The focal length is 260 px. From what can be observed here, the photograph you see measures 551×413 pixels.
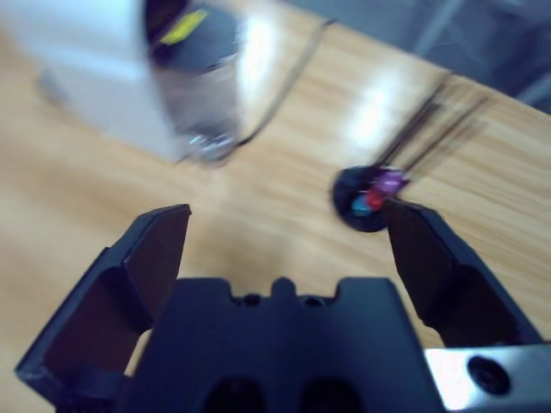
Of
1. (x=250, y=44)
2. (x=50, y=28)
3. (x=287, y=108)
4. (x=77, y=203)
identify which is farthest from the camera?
(x=250, y=44)

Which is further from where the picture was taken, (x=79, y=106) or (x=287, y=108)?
(x=287, y=108)

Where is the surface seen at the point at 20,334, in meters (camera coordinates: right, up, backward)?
(-0.305, -0.134, -0.284)

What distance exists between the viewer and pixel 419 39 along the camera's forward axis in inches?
70.93

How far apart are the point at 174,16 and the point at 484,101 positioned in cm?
57.6

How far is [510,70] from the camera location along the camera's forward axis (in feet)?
5.959

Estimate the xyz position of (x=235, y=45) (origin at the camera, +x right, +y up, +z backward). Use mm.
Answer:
(-46, 168, -246)

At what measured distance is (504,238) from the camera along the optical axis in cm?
40.3

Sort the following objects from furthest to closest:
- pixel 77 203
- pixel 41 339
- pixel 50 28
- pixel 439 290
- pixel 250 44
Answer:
pixel 250 44
pixel 77 203
pixel 50 28
pixel 439 290
pixel 41 339

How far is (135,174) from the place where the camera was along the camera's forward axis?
37.1 centimetres

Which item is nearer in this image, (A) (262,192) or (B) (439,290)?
(B) (439,290)

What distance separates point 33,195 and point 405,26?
7.798ft

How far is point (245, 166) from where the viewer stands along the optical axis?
1.301 feet

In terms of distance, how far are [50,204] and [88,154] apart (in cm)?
8.7

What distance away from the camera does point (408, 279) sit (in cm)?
9.7

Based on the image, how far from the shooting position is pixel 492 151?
46.5cm

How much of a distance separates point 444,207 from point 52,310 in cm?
56.1

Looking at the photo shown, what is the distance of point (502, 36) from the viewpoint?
196.2 centimetres

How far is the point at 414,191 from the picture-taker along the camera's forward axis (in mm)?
416

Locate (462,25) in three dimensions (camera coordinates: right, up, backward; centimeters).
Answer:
(140.7, 151.5, -194.2)

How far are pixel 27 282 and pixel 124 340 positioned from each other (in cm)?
35.5

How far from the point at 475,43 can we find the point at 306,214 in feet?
8.050
